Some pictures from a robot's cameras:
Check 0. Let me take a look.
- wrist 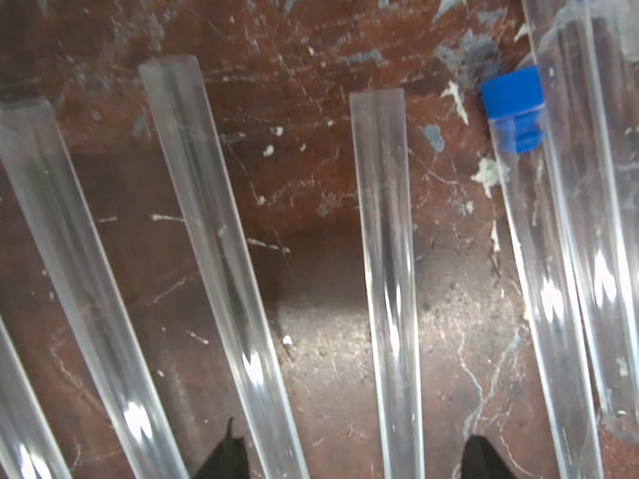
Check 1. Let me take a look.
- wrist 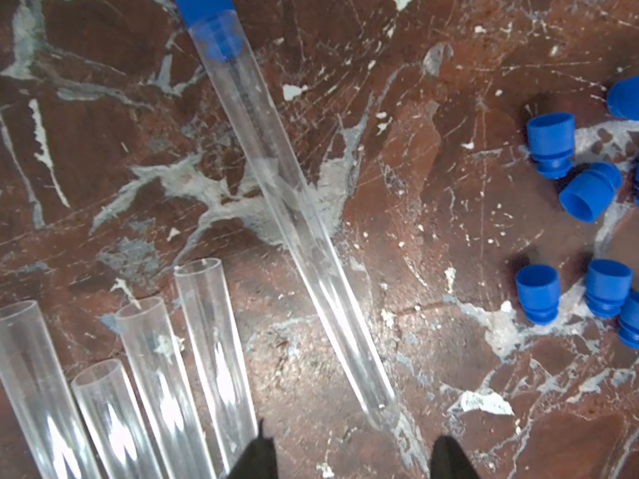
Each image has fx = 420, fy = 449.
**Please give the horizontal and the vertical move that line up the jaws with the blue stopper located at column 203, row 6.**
left: 4.2 cm; up: 8.6 cm

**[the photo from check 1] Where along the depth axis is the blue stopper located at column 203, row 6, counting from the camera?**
roughly 11.8 cm

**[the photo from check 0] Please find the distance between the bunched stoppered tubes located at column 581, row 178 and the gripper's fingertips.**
roughly 9.9 cm

